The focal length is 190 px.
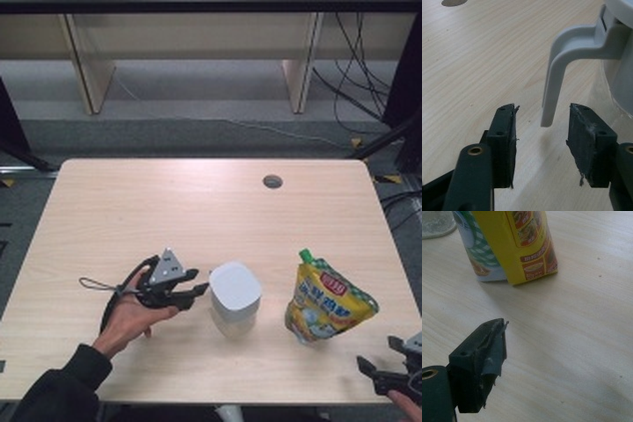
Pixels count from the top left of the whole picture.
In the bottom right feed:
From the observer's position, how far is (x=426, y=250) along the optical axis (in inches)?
9.12

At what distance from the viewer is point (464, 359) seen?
0.07m

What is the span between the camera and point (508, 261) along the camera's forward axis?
144 millimetres

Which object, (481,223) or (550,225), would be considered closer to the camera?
(481,223)

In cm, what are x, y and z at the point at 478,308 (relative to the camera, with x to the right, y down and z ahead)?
(-4.3, -0.8, 18.1)

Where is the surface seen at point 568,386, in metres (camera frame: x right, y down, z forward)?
(0.030, 0.050, 0.134)

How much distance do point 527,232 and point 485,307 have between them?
0.08 meters

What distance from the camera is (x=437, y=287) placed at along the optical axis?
7.92 inches

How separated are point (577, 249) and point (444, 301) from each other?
0.14 metres

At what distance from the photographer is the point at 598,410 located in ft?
0.40

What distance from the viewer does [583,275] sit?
17.9 cm

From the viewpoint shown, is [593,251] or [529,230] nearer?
[529,230]

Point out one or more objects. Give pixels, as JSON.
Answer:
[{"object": "yellow stand-up pouch", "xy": [513, 247]}]

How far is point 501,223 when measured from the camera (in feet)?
0.37

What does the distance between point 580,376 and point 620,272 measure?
0.11 meters

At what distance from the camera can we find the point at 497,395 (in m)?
0.14

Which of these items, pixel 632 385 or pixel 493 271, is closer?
pixel 632 385

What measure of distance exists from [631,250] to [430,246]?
224 millimetres
